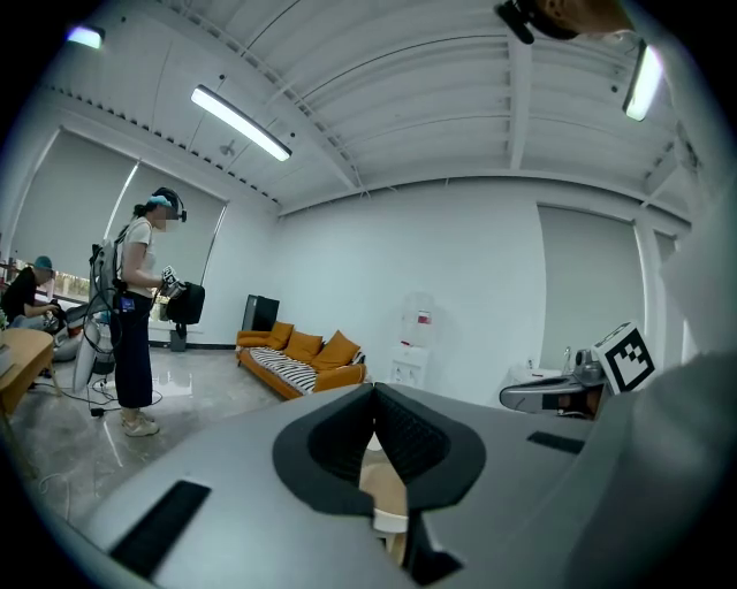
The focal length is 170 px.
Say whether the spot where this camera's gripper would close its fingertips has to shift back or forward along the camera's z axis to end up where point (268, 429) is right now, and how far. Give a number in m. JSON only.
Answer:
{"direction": "back", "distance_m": 0.050}

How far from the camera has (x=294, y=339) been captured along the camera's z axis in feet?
6.950

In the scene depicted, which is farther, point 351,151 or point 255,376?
point 255,376

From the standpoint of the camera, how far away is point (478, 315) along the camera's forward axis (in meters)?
1.427

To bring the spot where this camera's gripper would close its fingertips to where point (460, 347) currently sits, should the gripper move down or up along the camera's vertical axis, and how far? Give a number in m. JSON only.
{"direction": "down", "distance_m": 0.410}

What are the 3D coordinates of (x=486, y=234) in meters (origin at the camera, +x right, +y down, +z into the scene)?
(1.116, -0.622, 1.490)

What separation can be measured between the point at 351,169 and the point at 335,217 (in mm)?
732

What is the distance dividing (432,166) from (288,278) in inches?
103.90

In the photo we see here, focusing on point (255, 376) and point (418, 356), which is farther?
point (255, 376)

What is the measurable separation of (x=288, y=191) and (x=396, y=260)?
2.389 m

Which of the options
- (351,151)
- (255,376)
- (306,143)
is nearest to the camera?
(306,143)

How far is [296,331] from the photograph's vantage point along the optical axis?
2.205m

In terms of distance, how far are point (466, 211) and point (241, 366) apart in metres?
3.515

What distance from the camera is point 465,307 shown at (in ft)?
4.891

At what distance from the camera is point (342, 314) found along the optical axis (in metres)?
2.088

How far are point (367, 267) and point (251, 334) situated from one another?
184.4cm

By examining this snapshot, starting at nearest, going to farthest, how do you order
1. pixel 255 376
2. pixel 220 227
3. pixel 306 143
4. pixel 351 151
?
pixel 306 143 < pixel 351 151 < pixel 255 376 < pixel 220 227

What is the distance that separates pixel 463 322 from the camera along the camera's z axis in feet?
4.849

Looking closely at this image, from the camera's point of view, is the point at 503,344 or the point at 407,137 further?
the point at 407,137

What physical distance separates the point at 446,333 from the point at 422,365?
43.0cm

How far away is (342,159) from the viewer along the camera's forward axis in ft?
5.909

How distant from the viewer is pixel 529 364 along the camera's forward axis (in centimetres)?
103.9

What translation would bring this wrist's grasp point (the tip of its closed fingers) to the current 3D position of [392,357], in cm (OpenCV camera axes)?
(14.9, 44.9, 129.0)

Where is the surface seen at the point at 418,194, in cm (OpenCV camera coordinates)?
(54.8, -123.8, 189.9)

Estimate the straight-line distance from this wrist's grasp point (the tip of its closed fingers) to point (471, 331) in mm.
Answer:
1607

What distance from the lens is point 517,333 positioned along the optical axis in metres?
1.241

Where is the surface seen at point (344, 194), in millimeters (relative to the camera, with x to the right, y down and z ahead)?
(-409, -1478, 2291)
